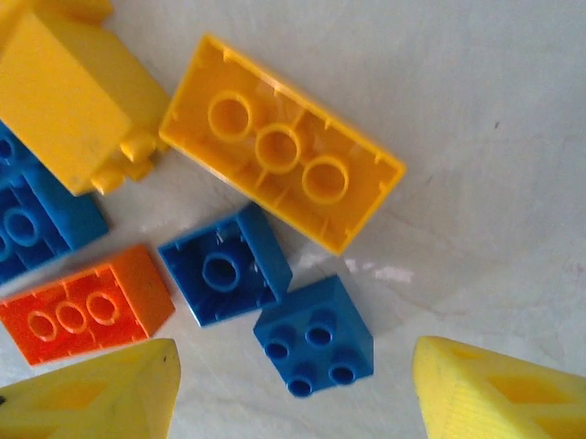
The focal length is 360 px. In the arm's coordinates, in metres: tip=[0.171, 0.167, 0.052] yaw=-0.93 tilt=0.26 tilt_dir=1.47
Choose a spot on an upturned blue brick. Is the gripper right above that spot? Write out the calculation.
Upturned blue brick: at (224, 265)
Going straight down, the gripper lands at: (310, 301)
Offset right in the image ≈ -0.031 m
Offset up in the image ≈ 0.009 m
Image right, in the arm's axes = (cos(yaw), sin(yaw)) = (cos(-0.93), sin(-0.93)) = (0.598, -0.802)
Image up, in the arm's axes = (-sin(yaw), cos(yaw)) = (0.802, 0.598)
Move = offset right × image right + offset up × image up = -0.031 × (0.598, -0.802) + 0.009 × (0.802, 0.598) = (-0.011, 0.030) m
Goal = tip + move = (0.171, 0.167) + (-0.011, 0.030) = (0.160, 0.197) m
Distance to move = √((-0.011)² + 0.030²) = 0.032 m
Lined up (within 0.02 m)? 0.032 ≥ 0.02, so no
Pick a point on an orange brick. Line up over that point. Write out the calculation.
Orange brick: at (82, 306)
Going straight down, the gripper lands at: (310, 301)
Offset right in the image ≈ -0.086 m
Offset up in the image ≈ -0.008 m
Image right, in the arm's axes = (cos(yaw), sin(yaw)) = (cos(-0.93), sin(-0.93)) = (0.598, -0.802)
Image up, in the arm's axes = (-sin(yaw), cos(yaw)) = (0.802, 0.598)
Move = offset right × image right + offset up × image up = -0.086 × (0.598, -0.802) + (-0.008) × (0.802, 0.598) = (-0.058, 0.064) m
Goal = tip + move = (0.171, 0.167) + (-0.058, 0.064) = (0.113, 0.231) m
Distance to move = √((-0.058)² + 0.064²) = 0.086 m
Lined up to begin with (within 0.02 m)? 0.086 ≥ 0.02, so no
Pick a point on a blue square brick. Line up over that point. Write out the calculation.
Blue square brick: at (314, 347)
Going straight down, the gripper lands at: (310, 301)
Offset right in the image ≈ 0.002 m
Offset up in the image ≈ -0.015 m
Image right, in the arm's axes = (cos(yaw), sin(yaw)) = (cos(-0.93), sin(-0.93)) = (0.598, -0.802)
Image up, in the arm's axes = (-sin(yaw), cos(yaw)) = (0.802, 0.598)
Move = offset right × image right + offset up × image up = 0.002 × (0.598, -0.802) + (-0.015) × (0.802, 0.598) = (-0.011, -0.011) m
Goal = tip + move = (0.171, 0.167) + (-0.011, -0.011) = (0.160, 0.156) m
Distance to move = √((-0.011)² + (-0.011)²) = 0.016 m
Lined up to begin with (within 0.02 m)? 0.016 < 0.02, so yes
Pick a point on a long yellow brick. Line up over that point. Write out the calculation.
Long yellow brick: at (279, 151)
Going straight down, the gripper lands at: (310, 301)
Offset right in the image ≈ -0.009 m
Offset up in the image ≈ 0.049 m
Image right, in the arm's axes = (cos(yaw), sin(yaw)) = (cos(-0.93), sin(-0.93)) = (0.598, -0.802)
Image up, in the arm's axes = (-sin(yaw), cos(yaw)) = (0.802, 0.598)
Move = offset right × image right + offset up × image up = -0.009 × (0.598, -0.802) + 0.049 × (0.802, 0.598) = (0.034, 0.037) m
Goal = tip + move = (0.171, 0.167) + (0.034, 0.037) = (0.205, 0.204) m
Distance to move = √(0.034² + 0.037²) = 0.050 m
Lined up to begin with (within 0.02 m)? 0.050 ≥ 0.02, so no
